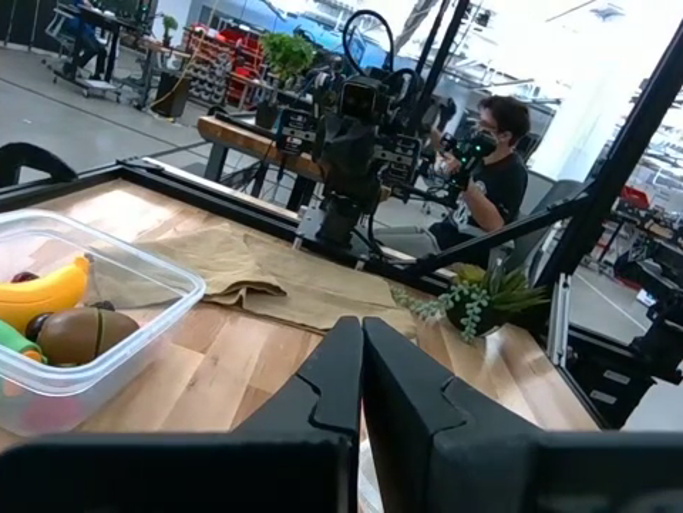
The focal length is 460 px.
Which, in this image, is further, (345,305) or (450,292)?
(450,292)

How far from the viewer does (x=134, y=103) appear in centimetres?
518.1

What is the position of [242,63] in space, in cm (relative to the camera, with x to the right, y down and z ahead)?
(-102.1, -198.3, 471.4)

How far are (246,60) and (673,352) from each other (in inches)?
185.67

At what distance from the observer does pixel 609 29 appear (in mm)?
4199

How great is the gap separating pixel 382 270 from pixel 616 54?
4.539 metres

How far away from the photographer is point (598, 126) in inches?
167.81

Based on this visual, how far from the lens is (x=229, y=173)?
7.283 feet

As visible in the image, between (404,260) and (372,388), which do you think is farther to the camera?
(404,260)

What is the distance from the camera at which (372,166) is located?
686 mm

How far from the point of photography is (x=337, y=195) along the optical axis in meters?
0.749

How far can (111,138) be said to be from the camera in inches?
157.22

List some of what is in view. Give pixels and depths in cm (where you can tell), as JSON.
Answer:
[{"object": "yellow banana", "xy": [17, 289], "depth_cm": 31.8}, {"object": "small clear square container", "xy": [152, 267]}]

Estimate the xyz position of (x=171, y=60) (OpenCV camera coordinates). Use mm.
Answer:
(-1875, -2153, 5007)

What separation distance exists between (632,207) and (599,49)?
4.960 ft

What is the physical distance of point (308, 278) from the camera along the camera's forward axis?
0.637 m

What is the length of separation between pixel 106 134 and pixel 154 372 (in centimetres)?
438.4

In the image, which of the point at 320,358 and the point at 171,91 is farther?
the point at 171,91
